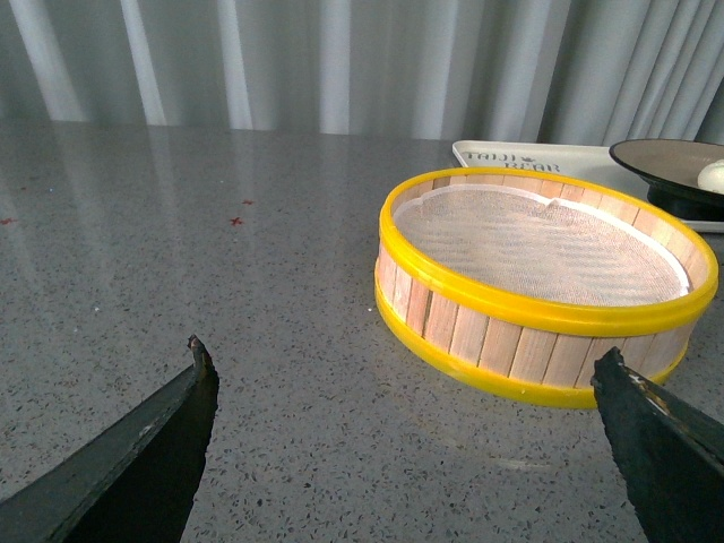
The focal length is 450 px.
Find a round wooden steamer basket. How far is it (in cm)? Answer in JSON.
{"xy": [514, 345], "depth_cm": 24.3}
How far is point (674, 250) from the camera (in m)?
0.32
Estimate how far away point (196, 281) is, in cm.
35.1
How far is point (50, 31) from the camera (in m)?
0.66
